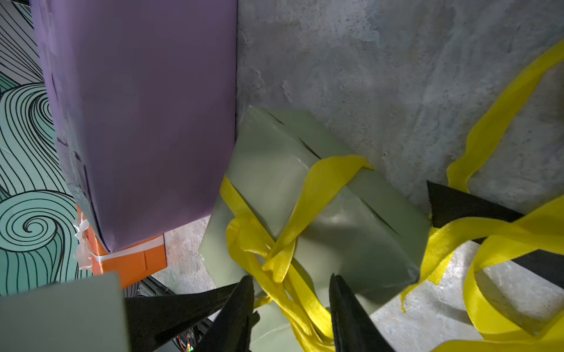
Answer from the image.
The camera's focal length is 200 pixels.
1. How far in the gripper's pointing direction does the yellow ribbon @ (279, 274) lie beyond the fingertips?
18 mm
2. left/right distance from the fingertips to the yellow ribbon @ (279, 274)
left by 5 mm
